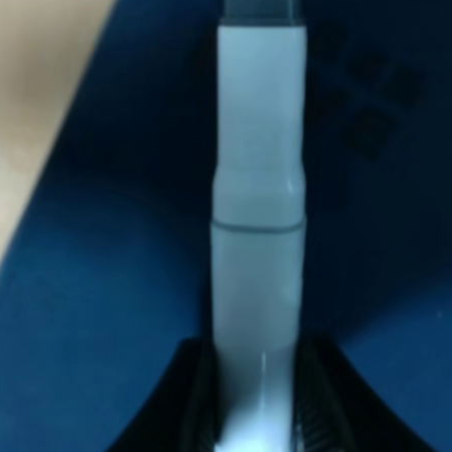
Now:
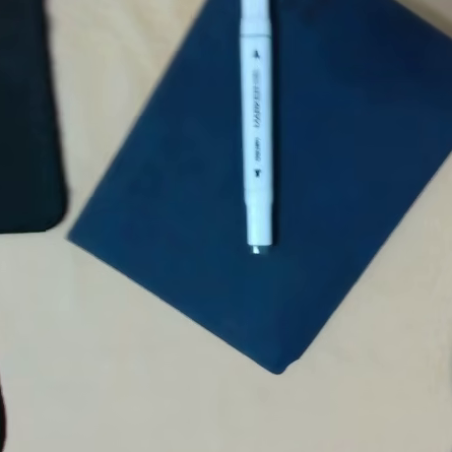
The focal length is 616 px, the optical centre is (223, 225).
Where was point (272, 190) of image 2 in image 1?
out of view
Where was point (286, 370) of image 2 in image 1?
out of view
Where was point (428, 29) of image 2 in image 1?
out of view
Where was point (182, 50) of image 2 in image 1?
[33, 241]
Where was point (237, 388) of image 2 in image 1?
out of view
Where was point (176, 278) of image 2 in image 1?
out of view
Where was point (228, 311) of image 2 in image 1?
out of view
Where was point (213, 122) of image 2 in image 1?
[143, 385]
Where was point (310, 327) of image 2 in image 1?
out of view
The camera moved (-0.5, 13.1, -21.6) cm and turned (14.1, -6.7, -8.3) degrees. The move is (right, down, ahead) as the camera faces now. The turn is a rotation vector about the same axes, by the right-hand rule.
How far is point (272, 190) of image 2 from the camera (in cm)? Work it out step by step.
Match in image 1: out of view, so can't triangulate
Estimated depth: about 35.6 cm
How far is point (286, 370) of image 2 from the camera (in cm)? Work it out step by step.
Match in image 1: out of view, so can't triangulate
Estimated depth: about 38.8 cm
